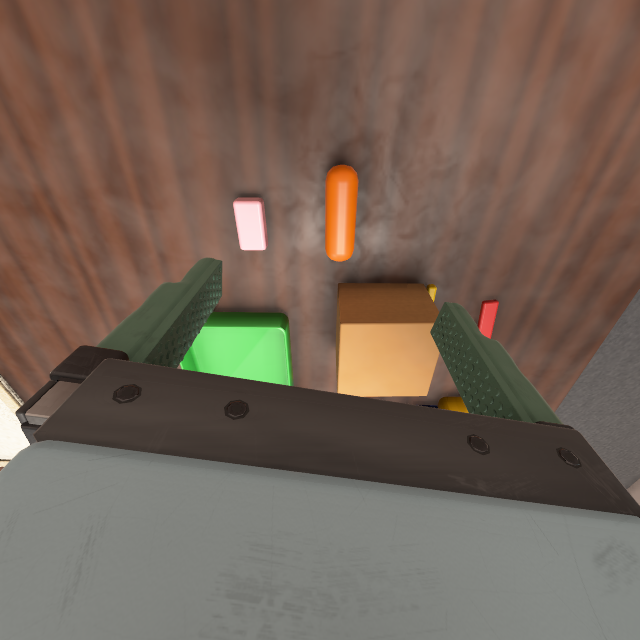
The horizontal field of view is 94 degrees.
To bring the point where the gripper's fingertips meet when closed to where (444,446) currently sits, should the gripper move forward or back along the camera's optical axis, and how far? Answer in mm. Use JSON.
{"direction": "back", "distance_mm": 92}

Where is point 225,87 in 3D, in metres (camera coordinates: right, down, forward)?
(-0.079, -0.194, 0.249)

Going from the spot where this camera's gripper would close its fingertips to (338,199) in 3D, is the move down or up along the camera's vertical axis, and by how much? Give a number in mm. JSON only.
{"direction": "up", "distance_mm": 97}

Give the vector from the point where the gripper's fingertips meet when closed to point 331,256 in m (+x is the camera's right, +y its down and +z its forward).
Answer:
(0.005, -0.053, 0.150)

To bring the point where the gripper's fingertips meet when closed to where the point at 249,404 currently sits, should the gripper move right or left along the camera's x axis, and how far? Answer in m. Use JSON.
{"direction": "left", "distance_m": 0.021}

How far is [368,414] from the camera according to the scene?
0.209 feet

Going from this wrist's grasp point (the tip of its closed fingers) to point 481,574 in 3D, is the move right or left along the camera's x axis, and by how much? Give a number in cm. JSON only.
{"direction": "right", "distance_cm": 1.6}

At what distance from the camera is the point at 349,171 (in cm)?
26.0

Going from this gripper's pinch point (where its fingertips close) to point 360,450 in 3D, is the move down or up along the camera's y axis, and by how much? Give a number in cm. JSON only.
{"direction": "down", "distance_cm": 3.6}

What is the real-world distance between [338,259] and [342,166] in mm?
84

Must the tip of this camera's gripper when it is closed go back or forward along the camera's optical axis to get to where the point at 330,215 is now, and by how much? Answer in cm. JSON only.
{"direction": "forward", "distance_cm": 12.8}

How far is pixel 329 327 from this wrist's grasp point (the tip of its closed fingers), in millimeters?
236

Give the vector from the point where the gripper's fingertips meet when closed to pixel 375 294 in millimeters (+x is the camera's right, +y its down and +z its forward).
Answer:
(54, -17, 174)

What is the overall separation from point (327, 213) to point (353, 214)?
24 millimetres

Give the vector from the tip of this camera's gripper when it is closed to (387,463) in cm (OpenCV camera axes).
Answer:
(0.6, 3.7, -9.7)

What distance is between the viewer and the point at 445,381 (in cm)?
43.8

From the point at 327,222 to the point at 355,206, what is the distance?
30 millimetres

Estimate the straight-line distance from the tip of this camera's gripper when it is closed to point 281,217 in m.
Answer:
0.188

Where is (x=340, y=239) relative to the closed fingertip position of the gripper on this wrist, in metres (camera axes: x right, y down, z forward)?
(0.013, -0.067, 0.137)

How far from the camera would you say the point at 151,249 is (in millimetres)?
331
